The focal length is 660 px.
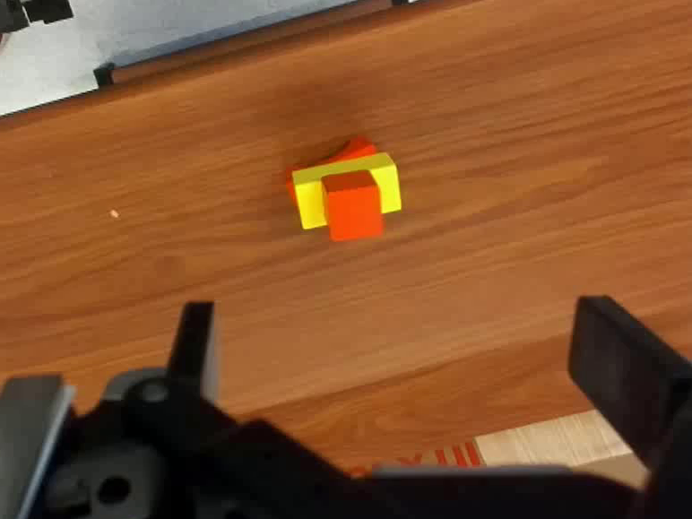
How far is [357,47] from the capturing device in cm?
41.1

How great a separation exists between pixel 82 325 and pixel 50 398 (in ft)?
1.279

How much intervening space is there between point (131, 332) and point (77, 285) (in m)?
0.052

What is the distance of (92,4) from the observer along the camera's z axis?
41.21 inches

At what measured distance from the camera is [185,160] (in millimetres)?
426

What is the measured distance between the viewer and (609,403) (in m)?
0.150

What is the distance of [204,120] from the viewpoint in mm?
417

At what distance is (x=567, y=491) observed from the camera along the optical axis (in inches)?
3.79

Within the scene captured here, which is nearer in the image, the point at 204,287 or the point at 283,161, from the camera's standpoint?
the point at 283,161

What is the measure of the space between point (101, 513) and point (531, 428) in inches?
19.65

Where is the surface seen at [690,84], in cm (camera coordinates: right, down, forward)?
(22.3, -11.4, 44.9)

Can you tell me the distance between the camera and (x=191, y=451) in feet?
0.306

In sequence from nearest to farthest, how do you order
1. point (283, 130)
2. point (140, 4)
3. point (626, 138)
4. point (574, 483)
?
point (574, 483) → point (283, 130) → point (626, 138) → point (140, 4)

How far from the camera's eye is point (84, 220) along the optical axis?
433 millimetres

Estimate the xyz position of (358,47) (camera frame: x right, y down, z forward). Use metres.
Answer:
(0.007, -0.132, 0.411)

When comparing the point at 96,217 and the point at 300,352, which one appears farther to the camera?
the point at 300,352

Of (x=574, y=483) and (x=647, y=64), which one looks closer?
(x=574, y=483)

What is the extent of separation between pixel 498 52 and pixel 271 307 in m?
0.231

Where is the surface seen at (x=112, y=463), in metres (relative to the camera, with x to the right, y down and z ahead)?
(-0.040, 0.035, 0.109)

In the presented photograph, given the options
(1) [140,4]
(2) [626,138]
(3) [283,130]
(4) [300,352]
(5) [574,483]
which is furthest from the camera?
(1) [140,4]

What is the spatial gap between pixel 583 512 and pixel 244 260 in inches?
15.15

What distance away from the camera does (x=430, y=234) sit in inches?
18.55

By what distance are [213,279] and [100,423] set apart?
35.8cm
